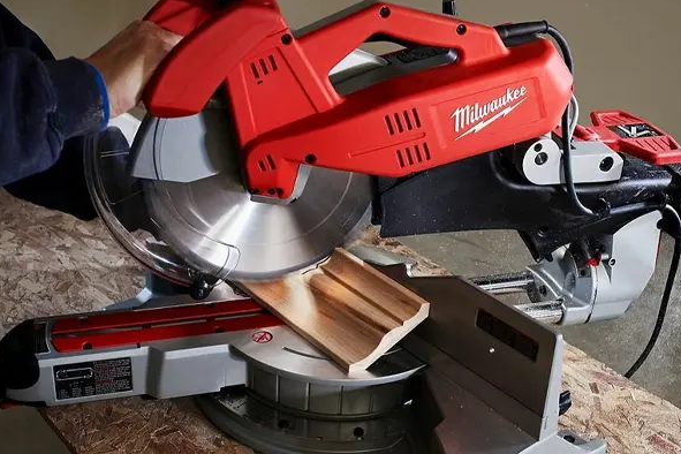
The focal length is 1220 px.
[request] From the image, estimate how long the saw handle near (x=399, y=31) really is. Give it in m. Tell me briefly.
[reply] 0.23 m, roughly.
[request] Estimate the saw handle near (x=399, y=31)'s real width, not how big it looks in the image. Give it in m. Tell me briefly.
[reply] Just about 0.04 m.
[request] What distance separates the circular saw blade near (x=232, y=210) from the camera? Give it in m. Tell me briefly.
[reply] It's roughly 1.51 m from the lens.
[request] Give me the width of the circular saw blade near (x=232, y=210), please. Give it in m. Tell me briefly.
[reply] Looks like 0.28 m.
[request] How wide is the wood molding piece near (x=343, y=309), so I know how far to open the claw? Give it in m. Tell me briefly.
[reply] Around 0.14 m, I'd say.
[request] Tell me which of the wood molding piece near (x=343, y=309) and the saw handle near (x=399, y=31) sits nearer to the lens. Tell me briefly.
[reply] The saw handle is closer to the camera.
